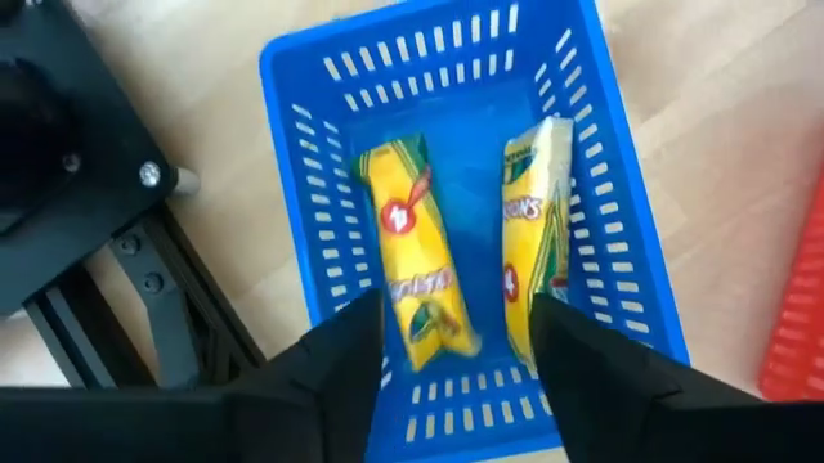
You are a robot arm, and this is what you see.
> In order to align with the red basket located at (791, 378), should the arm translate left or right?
right
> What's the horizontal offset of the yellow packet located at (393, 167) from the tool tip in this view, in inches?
0.7 inches to the left, roughly.
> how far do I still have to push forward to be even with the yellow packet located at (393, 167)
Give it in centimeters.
Approximately 6.3 centimeters.
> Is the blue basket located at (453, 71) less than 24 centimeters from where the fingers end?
Yes
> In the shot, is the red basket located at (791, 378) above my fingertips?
No.
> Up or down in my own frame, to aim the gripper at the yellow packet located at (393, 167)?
Move up.
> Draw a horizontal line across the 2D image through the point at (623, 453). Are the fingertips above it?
Yes.
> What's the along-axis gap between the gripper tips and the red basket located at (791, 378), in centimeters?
Roughly 3.3 centimeters.
